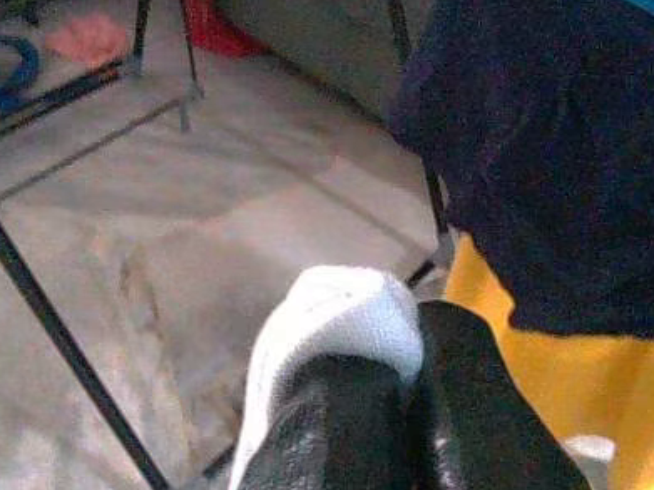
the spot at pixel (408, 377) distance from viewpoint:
3.0 inches.
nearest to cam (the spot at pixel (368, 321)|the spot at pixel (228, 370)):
The spot at pixel (368, 321).
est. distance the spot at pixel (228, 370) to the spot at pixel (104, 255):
10.8 inches.
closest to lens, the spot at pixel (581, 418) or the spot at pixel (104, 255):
The spot at pixel (581, 418).
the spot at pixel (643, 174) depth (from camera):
12.4 inches.
